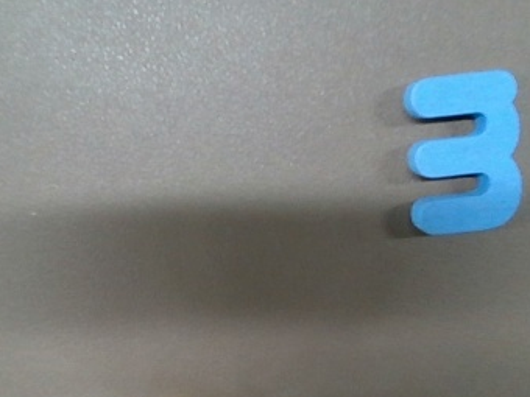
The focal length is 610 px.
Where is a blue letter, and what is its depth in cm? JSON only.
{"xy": [482, 97], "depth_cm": 13.6}
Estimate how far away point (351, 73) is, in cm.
14.2
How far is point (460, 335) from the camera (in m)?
0.150
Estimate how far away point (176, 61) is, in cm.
14.2
